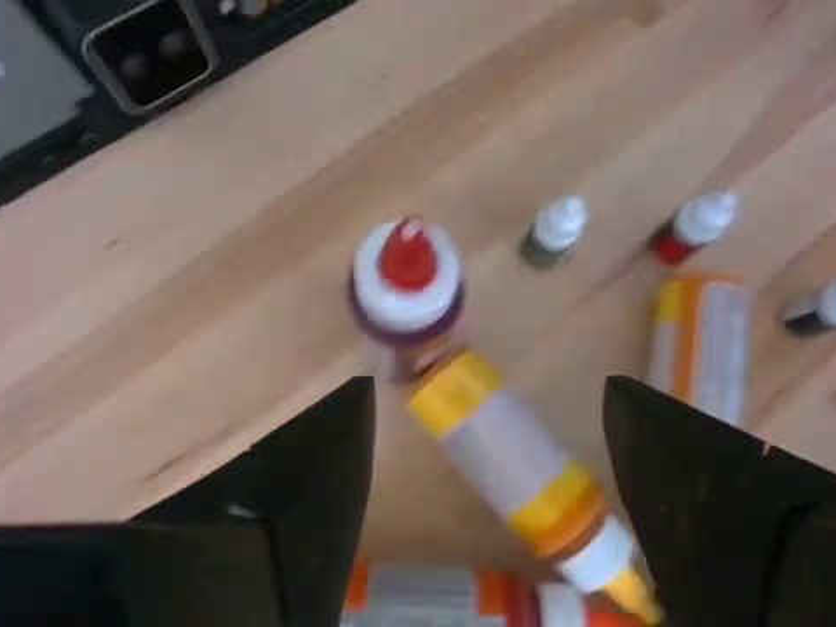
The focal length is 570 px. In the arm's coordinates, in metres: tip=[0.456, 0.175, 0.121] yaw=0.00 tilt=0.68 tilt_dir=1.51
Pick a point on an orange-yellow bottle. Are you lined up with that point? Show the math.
Orange-yellow bottle: at (507, 450)
Spot straight below the gripper: (467, 450)
Error right in the picture ≈ 0.014 m
Error up in the picture ≈ 0.000 m
Picture right, in the arm's axes = (cos(yaw), sin(yaw)) = (cos(0.00), sin(0.00)) = (1.000, 0.000)
Picture up, in the arm's axes = (-sin(yaw), cos(yaw)) = (0.000, 1.000)
Move = error right * picture right + error up * picture up = 0.014 * (1.000, 0.000) + 0.000 * (0.000, 1.000) = (0.014, 0.000) m
Goal = tip + move = (0.456, 0.175) + (0.014, 0.000) = (0.470, 0.175) m
Distance to move = sqrt(0.014^2 + 0.000^2) = 0.014 m
Lined up (within 0.02 m)? 0.014 < 0.02, so yes
